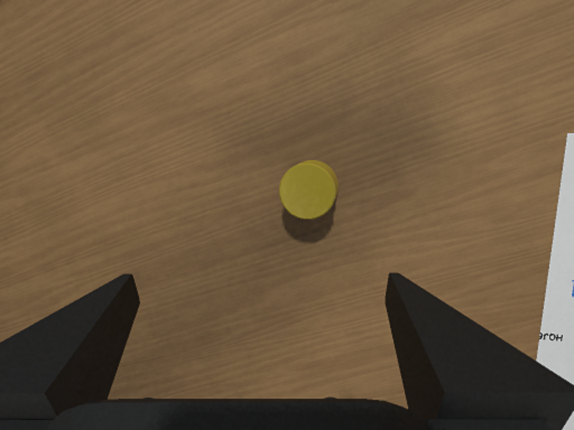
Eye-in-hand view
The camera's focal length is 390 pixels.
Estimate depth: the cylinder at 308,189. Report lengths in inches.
11.4 inches
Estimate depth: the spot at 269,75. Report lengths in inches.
12.2 inches
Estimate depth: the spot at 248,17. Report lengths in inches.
12.0 inches
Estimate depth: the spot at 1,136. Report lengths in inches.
14.5 inches
